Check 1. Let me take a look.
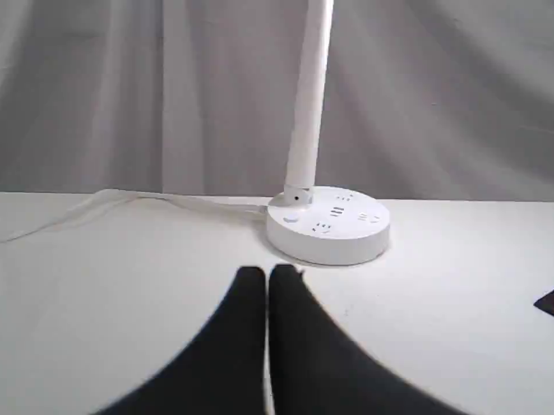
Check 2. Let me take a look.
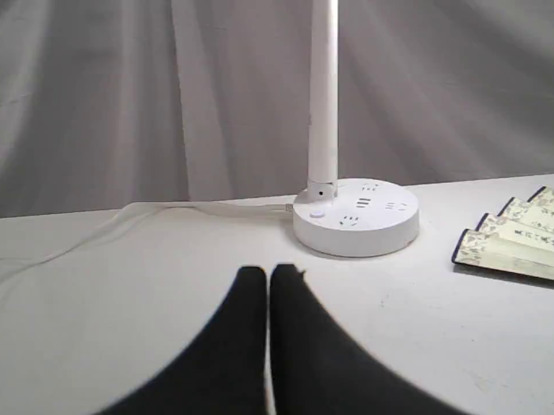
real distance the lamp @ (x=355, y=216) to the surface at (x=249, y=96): 0.88 m
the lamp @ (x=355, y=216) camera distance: 0.59 m
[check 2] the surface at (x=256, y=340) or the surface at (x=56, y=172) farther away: the surface at (x=56, y=172)
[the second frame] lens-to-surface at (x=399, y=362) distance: 0.42 m
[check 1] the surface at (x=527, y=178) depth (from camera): 1.65 m
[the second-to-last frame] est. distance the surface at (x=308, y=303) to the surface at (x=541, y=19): 1.63 m
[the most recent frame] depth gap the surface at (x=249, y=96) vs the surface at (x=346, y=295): 0.89 m
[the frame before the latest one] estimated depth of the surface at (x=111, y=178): 1.45 m
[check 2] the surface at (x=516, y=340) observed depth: 0.44 m
